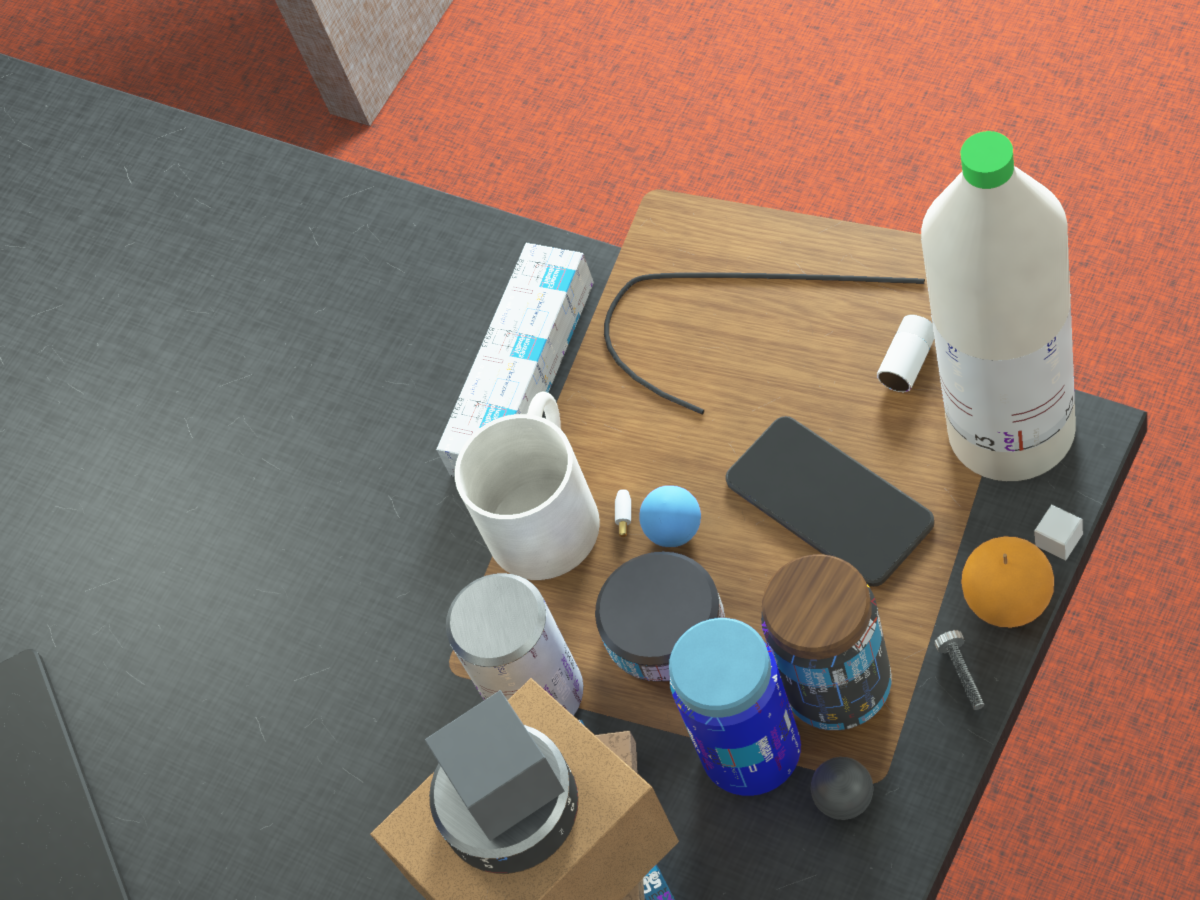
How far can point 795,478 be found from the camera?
1.538 metres

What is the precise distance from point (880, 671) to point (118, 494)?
2.001 ft

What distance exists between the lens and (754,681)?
132.1cm

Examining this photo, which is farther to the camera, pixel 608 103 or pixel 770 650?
pixel 608 103

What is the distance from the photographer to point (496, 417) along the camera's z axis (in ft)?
5.175

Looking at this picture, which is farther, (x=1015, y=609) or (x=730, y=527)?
(x=730, y=527)

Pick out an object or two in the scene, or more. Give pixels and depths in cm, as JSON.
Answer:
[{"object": "jar", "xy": [826, 641], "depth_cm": 134.4}, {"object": "can", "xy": [653, 610], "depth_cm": 147.8}]

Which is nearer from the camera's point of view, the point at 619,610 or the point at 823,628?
the point at 823,628

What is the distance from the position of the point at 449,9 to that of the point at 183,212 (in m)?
1.118

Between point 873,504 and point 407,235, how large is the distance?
453 mm

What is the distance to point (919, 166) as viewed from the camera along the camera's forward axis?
255.5 centimetres

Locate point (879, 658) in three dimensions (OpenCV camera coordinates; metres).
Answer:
(0.177, 0.132, 1.395)

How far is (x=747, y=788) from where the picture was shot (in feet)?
4.650

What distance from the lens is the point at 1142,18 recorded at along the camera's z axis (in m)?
2.597

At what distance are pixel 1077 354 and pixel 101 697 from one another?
122.5 centimetres

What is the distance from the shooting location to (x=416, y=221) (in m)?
1.736

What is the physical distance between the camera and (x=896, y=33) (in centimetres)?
266.2

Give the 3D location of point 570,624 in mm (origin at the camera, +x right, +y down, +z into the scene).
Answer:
(-20, 121, 1525)
